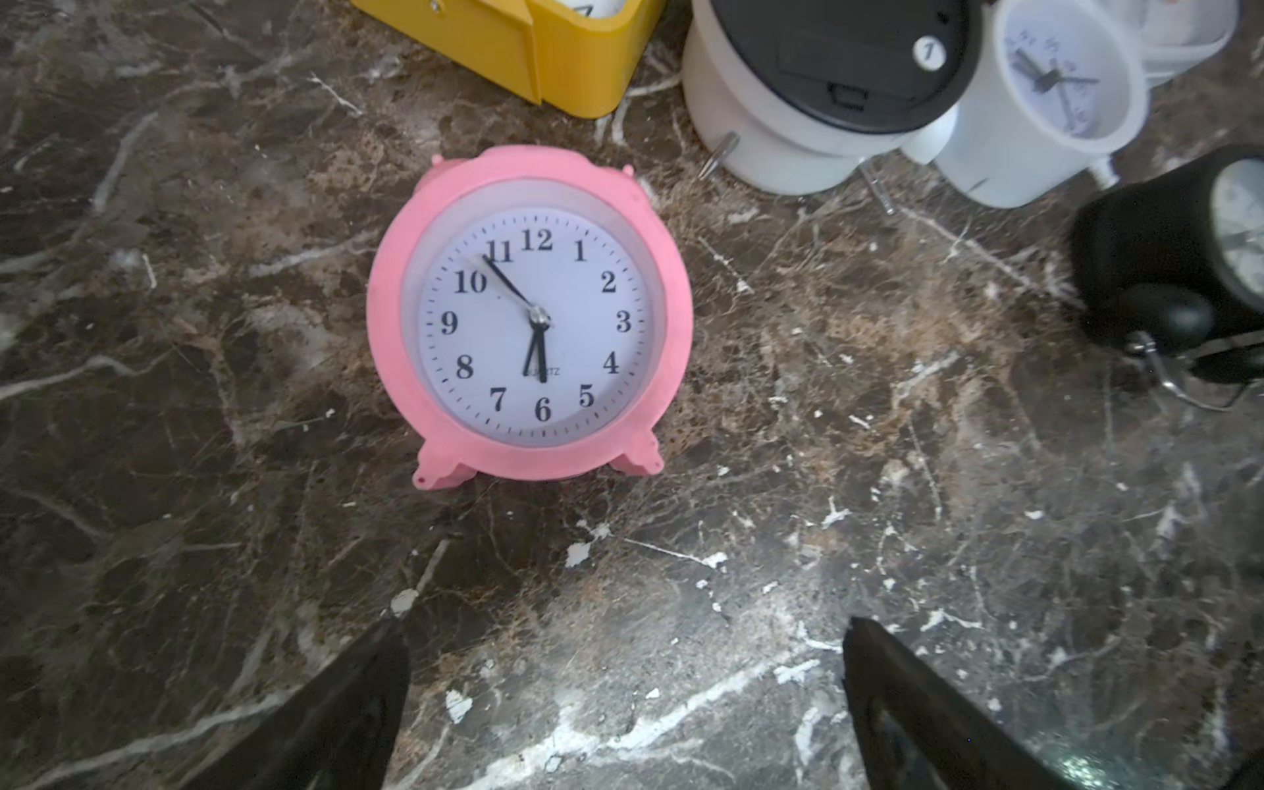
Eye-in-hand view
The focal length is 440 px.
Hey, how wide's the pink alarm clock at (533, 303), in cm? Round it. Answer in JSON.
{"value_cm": 10}
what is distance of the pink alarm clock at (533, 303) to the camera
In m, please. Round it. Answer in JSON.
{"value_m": 0.16}
